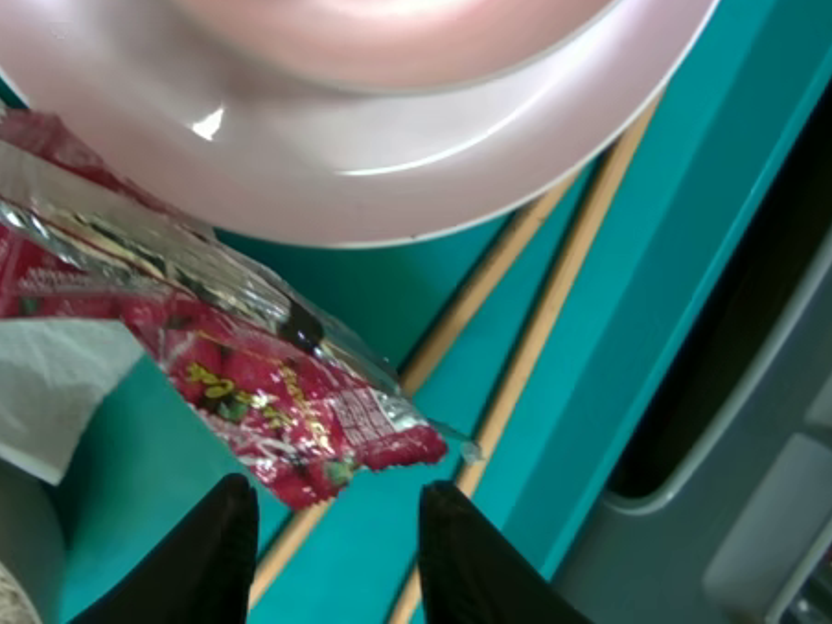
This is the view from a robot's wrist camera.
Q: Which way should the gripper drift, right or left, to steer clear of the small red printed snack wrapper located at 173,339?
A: Right.
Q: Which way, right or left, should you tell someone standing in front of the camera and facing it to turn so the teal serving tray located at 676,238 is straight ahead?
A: Left.
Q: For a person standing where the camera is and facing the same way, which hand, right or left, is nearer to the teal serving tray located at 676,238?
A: Right.
